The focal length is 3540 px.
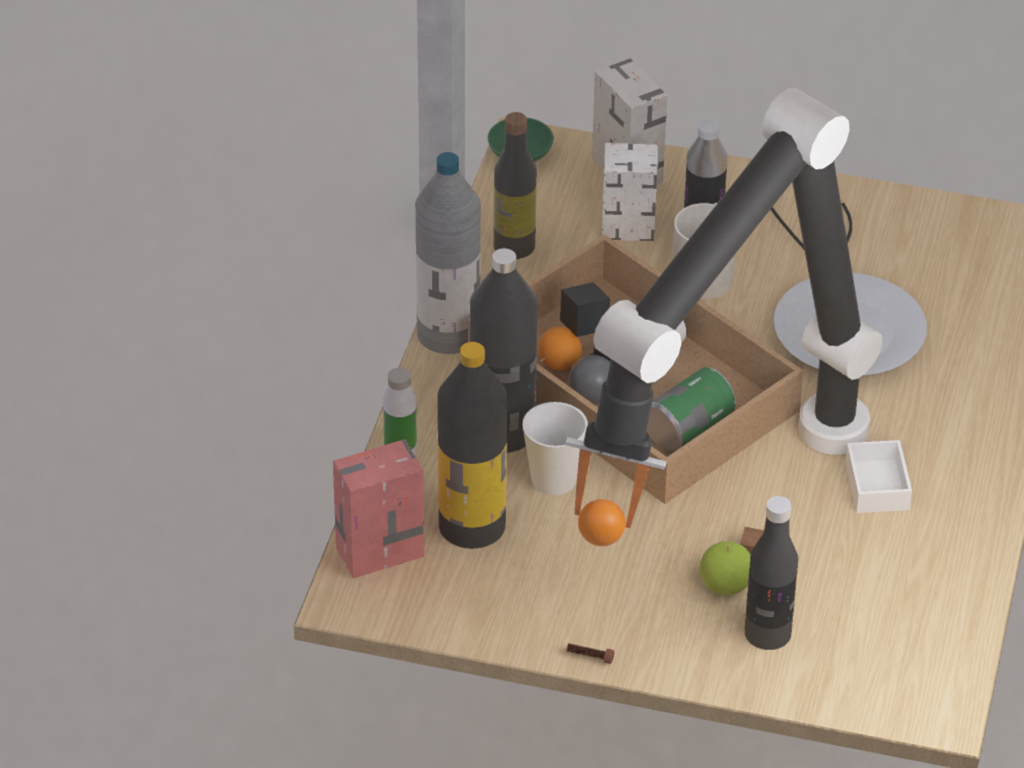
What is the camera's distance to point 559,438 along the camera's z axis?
4684 mm

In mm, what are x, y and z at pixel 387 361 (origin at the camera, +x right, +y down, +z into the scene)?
(-215, -39, 6106)

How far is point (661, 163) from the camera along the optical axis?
16.756ft

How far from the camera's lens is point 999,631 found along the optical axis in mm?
4500

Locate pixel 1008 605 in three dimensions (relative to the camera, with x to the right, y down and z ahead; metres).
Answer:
(0.636, 0.284, 4.533)

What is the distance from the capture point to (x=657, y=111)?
16.515ft

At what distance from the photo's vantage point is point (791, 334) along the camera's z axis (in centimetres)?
488.3

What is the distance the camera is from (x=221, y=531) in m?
5.806

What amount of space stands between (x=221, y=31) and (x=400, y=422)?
7.437 ft

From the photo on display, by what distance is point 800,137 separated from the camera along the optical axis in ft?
13.968

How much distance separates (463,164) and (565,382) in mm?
1568

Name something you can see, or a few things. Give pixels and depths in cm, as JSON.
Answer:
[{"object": "bottle", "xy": [515, 191], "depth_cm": 492.5}]

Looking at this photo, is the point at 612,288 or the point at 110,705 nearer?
the point at 612,288

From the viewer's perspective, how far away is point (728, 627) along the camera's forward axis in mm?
4501

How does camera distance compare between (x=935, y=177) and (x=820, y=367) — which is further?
(x=935, y=177)

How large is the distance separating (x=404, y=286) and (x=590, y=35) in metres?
0.799

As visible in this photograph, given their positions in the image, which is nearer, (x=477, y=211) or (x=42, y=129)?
(x=477, y=211)

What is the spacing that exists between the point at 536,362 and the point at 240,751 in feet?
3.574
